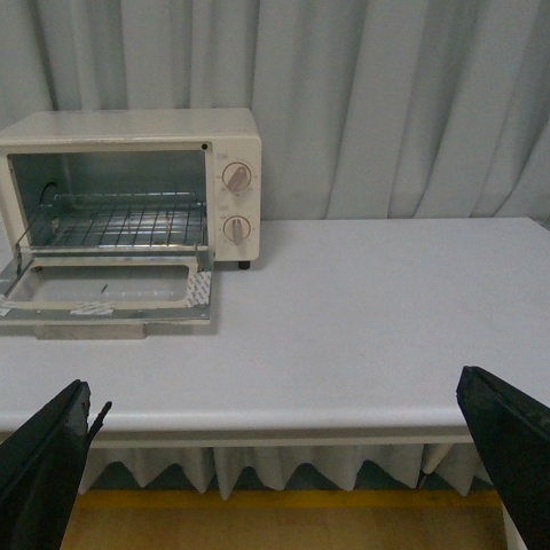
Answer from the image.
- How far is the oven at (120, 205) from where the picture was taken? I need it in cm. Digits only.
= 75.5
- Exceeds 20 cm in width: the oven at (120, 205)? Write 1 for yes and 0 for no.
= 1
